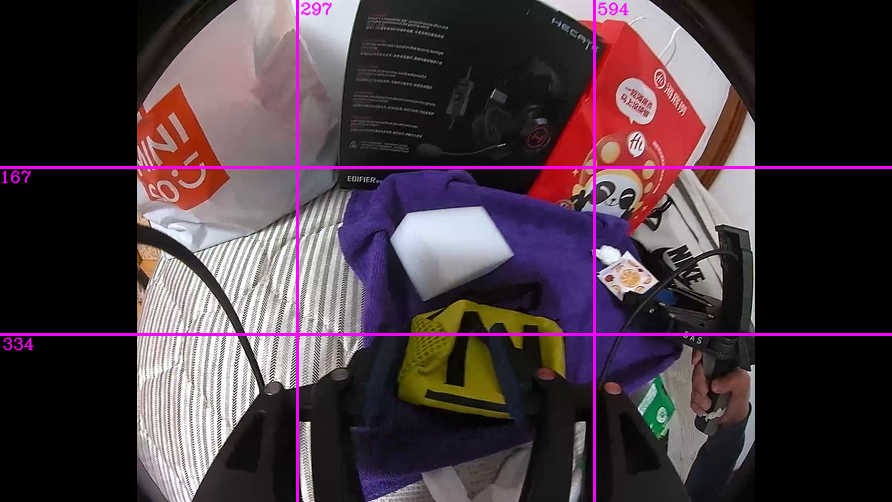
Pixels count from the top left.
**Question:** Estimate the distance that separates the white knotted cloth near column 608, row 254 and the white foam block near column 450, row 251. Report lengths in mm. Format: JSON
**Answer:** {"value_mm": 238}

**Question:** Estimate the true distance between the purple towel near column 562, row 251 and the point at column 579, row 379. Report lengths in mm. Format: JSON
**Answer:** {"value_mm": 145}

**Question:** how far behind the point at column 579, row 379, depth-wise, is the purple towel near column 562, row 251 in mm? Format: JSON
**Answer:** {"value_mm": 87}

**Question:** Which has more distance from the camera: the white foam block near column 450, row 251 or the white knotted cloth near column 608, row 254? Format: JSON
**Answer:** {"value": "white knotted cloth"}

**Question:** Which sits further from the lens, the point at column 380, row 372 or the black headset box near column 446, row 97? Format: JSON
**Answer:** {"value": "black headset box near column 446, row 97"}

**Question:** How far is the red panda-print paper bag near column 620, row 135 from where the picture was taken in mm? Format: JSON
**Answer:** {"value_mm": 178}

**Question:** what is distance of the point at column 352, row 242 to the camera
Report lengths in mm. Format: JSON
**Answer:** {"value_mm": 146}

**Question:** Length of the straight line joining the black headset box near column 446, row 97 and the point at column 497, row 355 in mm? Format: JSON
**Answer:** {"value_mm": 192}

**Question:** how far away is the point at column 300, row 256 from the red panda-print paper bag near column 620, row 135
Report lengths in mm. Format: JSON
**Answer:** {"value_mm": 347}

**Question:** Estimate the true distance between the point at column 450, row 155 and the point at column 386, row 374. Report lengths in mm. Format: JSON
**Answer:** {"value_mm": 195}

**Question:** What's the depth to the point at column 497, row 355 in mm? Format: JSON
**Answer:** {"value_mm": 99}

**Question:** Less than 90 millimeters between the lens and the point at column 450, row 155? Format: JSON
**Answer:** {"value": false}

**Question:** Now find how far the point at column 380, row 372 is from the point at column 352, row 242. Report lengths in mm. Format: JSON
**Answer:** {"value_mm": 93}

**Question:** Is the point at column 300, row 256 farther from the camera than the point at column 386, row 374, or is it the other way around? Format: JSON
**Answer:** {"value": "point at column 300, row 256"}

